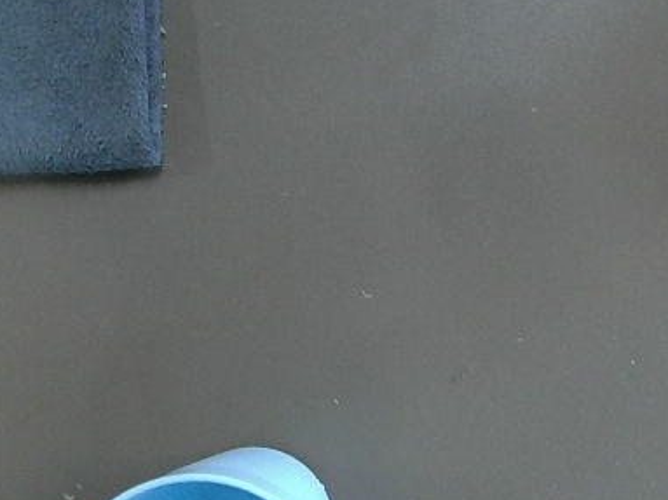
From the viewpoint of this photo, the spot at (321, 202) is 30 centimetres away.
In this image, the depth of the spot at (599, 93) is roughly 29 centimetres.
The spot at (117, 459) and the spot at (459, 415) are 13 centimetres apart.
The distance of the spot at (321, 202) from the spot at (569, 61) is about 11 centimetres.
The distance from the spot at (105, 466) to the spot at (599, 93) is 23 centimetres.
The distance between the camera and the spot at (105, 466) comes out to 30 centimetres.
